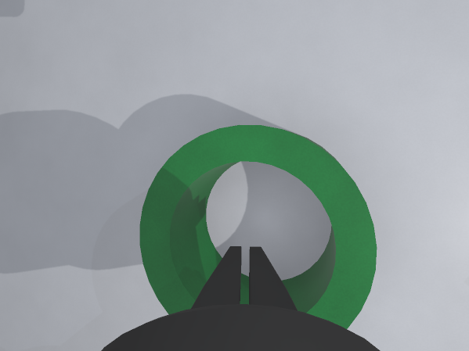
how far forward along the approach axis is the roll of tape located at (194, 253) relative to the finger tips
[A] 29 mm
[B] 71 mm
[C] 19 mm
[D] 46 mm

[A]

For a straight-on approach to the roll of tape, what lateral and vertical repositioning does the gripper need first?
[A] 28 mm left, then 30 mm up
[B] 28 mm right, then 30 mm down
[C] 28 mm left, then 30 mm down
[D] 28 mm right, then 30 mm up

[C]

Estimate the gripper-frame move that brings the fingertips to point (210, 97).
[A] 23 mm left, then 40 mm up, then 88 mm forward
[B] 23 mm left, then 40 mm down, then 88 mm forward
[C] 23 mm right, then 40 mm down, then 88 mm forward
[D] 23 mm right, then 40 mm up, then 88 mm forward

[A]

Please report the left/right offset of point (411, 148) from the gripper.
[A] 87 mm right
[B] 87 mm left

[A]

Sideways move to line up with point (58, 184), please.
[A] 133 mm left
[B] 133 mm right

[A]

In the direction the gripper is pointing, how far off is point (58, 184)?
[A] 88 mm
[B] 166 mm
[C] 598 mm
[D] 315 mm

[A]

